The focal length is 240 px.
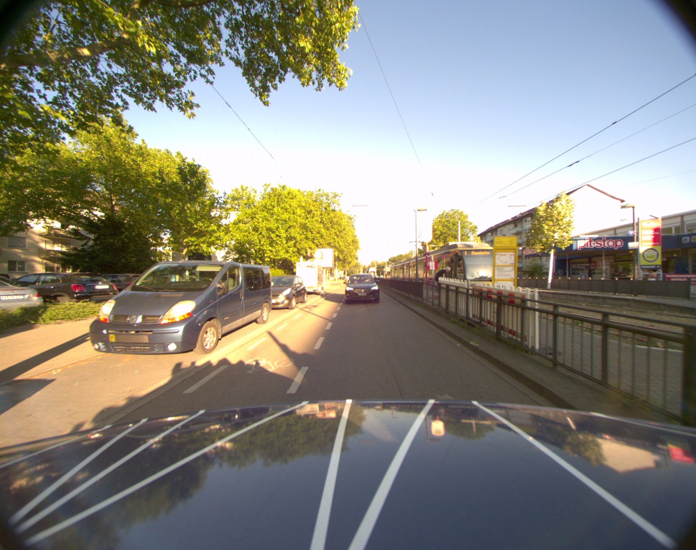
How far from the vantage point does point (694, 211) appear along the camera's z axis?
1110 inches

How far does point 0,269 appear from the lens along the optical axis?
1046 inches

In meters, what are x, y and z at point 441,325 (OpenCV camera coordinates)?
(2.77, 1.43, 7.35)

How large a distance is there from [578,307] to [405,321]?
906 cm

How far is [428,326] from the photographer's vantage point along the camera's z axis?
7.53 meters

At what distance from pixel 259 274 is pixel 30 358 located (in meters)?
4.72

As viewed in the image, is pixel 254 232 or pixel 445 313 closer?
pixel 445 313

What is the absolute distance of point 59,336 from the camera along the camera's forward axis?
623 cm

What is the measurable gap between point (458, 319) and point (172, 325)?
22.0 ft

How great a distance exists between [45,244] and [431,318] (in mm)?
46594

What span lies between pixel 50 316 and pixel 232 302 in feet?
19.3

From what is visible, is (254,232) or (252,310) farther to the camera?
(254,232)

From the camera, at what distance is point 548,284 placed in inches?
669

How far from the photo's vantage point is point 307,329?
7.73 m

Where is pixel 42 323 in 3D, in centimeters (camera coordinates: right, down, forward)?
(-841, 124, 669)

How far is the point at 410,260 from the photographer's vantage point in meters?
26.1

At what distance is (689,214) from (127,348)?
5055 centimetres

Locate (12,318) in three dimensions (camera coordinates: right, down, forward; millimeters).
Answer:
(-8745, 1047, 6350)

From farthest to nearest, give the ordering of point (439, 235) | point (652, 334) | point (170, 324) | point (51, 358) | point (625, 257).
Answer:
point (439, 235) > point (625, 257) > point (652, 334) > point (51, 358) > point (170, 324)

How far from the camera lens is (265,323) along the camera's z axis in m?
8.04

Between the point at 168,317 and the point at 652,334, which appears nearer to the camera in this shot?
the point at 168,317

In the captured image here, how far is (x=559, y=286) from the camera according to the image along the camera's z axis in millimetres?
16676

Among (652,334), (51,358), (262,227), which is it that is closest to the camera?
(51,358)
